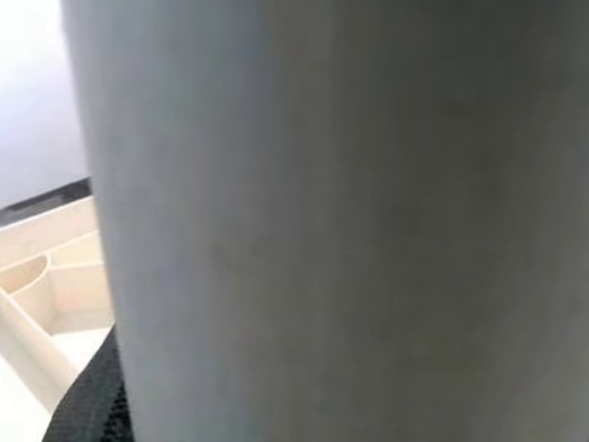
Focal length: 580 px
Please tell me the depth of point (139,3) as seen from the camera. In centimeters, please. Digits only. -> 4.2
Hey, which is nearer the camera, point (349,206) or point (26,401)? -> point (349,206)
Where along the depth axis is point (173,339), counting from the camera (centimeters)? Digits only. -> 5.4
